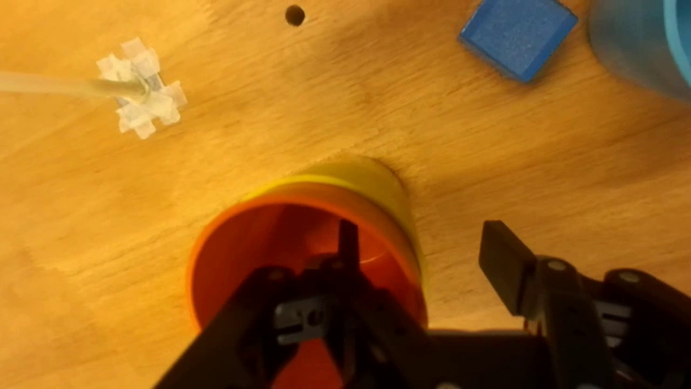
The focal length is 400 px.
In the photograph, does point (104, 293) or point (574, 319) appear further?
point (104, 293)

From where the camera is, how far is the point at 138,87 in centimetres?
21.6

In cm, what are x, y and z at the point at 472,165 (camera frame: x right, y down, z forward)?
(6.4, -1.6, 20.1)

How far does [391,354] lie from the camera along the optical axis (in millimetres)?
79

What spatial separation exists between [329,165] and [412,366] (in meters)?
0.14

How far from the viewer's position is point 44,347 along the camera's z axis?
12.00 inches

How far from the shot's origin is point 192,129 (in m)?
0.23

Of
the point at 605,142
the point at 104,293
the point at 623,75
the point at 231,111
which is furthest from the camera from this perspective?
the point at 104,293

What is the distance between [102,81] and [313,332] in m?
0.16

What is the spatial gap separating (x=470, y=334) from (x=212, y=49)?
18.7cm

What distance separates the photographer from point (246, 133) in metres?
0.22

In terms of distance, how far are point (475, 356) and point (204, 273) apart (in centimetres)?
10.4

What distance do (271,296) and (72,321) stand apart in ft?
0.87

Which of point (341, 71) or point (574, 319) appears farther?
point (341, 71)

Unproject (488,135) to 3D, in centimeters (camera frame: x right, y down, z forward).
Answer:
(7.0, -3.0, 19.5)

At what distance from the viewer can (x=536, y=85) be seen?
0.18m

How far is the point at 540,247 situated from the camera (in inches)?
8.16

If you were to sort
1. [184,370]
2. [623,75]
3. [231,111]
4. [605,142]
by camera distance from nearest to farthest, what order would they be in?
[184,370] → [623,75] → [605,142] → [231,111]

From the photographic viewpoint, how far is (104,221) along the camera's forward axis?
0.26 metres

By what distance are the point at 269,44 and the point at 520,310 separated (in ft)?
0.55

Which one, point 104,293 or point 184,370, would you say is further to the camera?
point 104,293

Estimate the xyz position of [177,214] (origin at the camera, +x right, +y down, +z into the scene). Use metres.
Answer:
(-0.105, 0.011, 0.245)

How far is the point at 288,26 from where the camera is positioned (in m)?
0.20
